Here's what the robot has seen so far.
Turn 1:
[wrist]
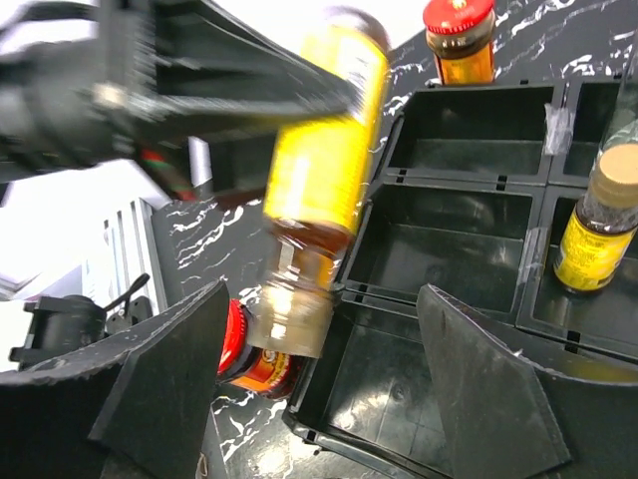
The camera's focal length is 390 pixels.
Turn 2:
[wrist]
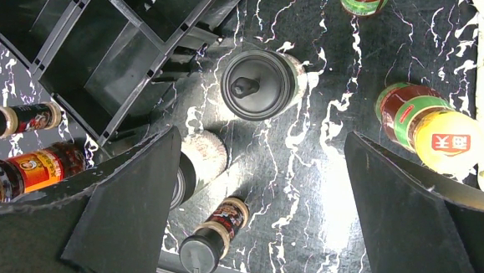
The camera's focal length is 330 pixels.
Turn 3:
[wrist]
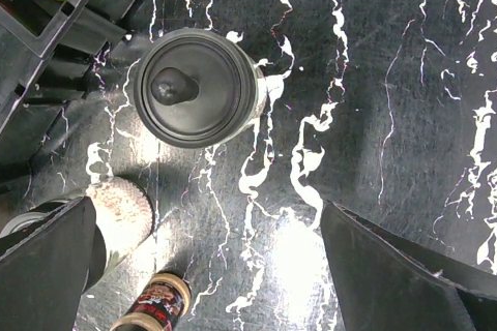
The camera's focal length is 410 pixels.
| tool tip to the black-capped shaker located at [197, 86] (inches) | 3 |
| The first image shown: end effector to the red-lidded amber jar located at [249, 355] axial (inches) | 2 |
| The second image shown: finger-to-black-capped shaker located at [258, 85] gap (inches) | 5 |
